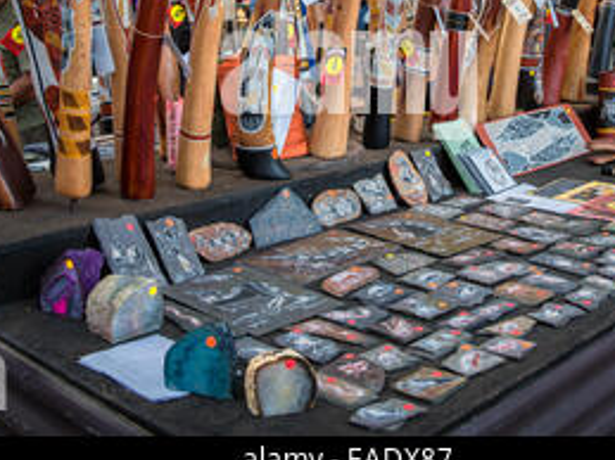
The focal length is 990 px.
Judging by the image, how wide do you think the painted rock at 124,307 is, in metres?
About 0.109 metres.
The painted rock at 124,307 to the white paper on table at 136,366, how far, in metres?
About 0.100 metres.
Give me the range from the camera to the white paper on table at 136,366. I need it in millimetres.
About 1298 millimetres.
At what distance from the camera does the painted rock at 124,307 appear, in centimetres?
About 136.8 centimetres.
